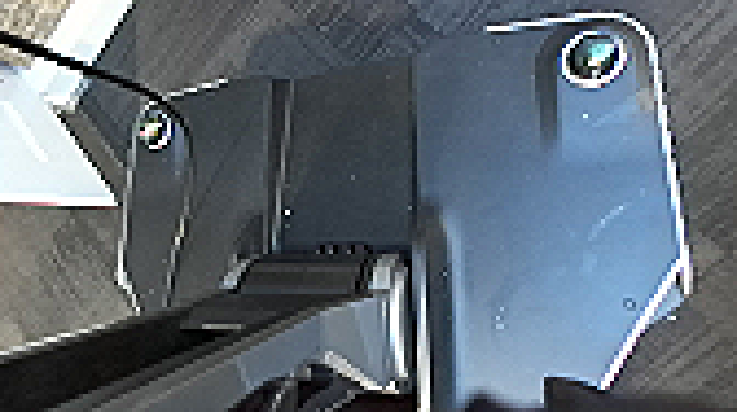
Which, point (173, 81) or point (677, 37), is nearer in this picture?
point (677, 37)

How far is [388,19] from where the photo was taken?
742 mm

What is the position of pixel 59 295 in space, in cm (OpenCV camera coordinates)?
(-72.8, 21.1, 92.6)

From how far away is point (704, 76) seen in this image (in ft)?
1.907

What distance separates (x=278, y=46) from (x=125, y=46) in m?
0.392

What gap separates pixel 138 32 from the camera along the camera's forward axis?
88.2cm

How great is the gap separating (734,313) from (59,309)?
1.334 m

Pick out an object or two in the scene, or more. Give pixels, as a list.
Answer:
- dark plate (537,199)

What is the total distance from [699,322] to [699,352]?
0.154ft

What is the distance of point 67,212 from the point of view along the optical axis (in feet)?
3.023

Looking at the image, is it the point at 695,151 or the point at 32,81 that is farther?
the point at 32,81

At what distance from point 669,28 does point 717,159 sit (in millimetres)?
220

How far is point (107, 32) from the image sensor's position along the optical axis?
2.857 feet

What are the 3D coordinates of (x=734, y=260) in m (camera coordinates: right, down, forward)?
(0.545, 0.074, 0.549)

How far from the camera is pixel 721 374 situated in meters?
0.563

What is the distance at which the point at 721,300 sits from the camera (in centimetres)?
55.7

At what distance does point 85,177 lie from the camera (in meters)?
0.792

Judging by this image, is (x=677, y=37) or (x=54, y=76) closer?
(x=677, y=37)
